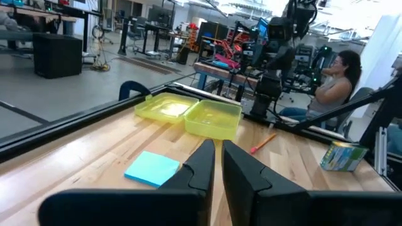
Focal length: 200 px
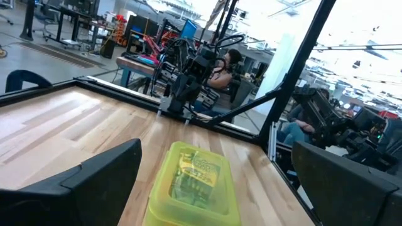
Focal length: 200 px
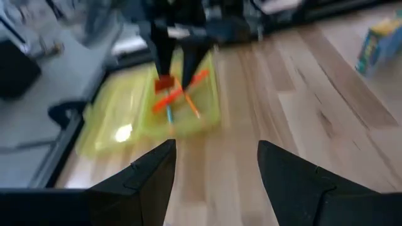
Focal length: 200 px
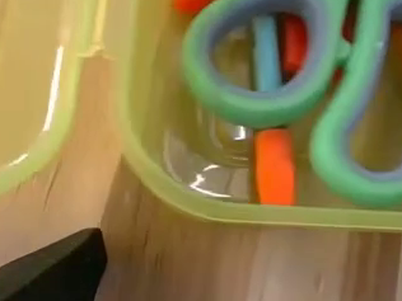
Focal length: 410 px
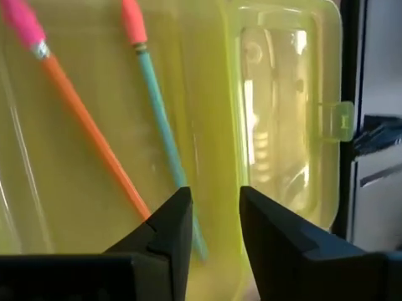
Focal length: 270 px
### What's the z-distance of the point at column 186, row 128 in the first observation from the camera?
The point at column 186, row 128 in the first observation sits about 52 cm away.

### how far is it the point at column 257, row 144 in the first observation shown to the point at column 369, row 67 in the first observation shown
Approximately 369 cm.

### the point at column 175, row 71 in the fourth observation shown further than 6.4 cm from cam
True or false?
true

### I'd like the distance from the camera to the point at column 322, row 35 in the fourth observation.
It's 11 cm away.

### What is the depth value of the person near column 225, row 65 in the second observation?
Looks like 67 cm.

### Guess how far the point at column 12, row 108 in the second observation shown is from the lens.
It's 45 cm away.

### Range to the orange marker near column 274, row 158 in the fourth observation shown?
11 cm, roughly.

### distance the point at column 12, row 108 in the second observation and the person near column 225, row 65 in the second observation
About 56 cm.

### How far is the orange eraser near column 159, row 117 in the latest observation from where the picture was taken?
I'd say 18 cm.

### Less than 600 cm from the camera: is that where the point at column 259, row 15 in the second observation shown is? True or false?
true

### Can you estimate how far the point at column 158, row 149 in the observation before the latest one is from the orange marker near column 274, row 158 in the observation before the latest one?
Estimated: 3 cm.

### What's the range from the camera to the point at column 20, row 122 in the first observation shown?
Somewhere near 185 cm.

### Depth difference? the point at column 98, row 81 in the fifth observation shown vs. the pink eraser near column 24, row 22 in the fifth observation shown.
The gap is 4 cm.

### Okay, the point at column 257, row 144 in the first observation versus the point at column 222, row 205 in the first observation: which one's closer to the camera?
Should be the point at column 222, row 205 in the first observation.

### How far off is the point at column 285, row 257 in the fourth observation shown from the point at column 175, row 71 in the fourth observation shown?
Somewhere around 7 cm.

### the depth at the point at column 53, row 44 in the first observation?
Maybe 281 cm.

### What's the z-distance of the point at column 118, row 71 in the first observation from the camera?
The depth is 405 cm.

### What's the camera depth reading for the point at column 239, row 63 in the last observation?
It's about 21 cm away.

